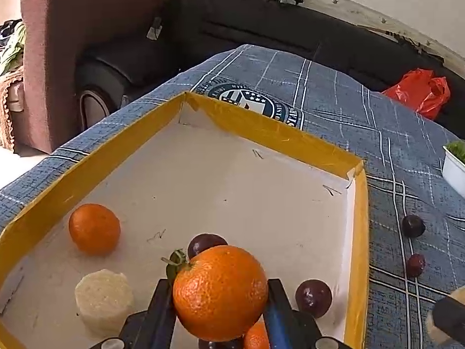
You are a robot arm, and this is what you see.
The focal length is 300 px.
**Question:** If the robot picked up the yellow-rimmed tray at column 359, row 251, which horizontal direction would it need to carry it to reach the orange at column 220, row 292?
A: right
B: left
**Answer:** B

**Question:** Does the orange at column 220, row 292 have a width larger than 15 mm?
A: No
B: Yes
**Answer:** B

**Question:** In camera depth, does carrying the orange at column 220, row 292 to the yellow-rimmed tray at column 359, row 251 take it farther from the lens or closer to the lens?
A: farther
B: closer
**Answer:** A

